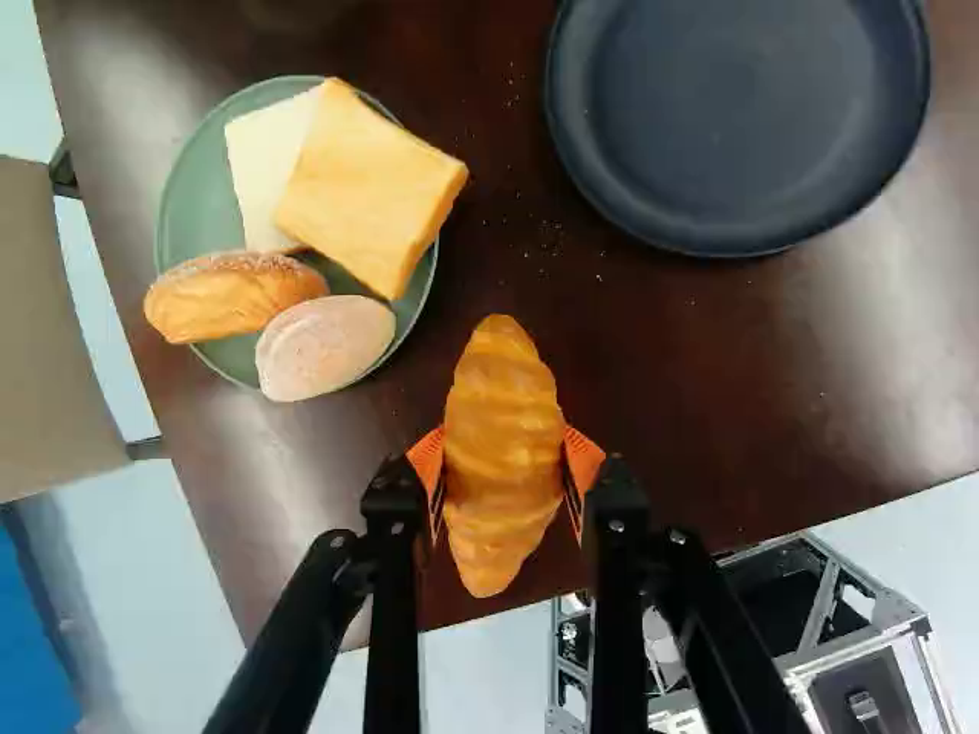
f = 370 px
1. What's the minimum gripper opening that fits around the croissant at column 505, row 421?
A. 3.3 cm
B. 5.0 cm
B. 5.0 cm
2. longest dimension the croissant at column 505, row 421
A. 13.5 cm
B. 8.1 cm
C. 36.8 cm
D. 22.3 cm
A. 13.5 cm
